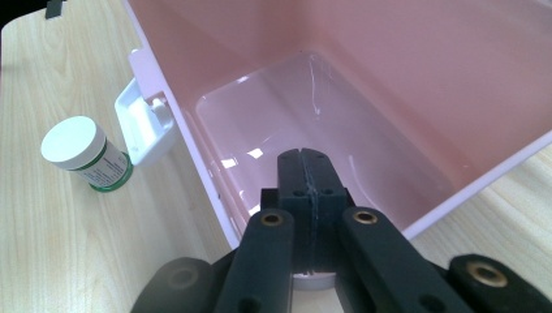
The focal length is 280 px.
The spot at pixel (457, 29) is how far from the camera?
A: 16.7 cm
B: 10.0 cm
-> A
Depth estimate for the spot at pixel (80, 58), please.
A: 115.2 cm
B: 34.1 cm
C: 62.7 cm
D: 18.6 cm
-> B
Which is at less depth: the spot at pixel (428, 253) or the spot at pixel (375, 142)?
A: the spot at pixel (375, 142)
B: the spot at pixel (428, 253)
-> B
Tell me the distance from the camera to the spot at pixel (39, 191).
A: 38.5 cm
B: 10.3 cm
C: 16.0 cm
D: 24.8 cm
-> D
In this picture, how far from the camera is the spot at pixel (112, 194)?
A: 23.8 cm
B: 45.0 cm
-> A
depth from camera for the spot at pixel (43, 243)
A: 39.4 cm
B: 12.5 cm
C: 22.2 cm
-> C
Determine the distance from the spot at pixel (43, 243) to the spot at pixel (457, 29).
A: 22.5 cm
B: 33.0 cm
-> B
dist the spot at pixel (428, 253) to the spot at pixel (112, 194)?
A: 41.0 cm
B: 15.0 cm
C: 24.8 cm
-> C
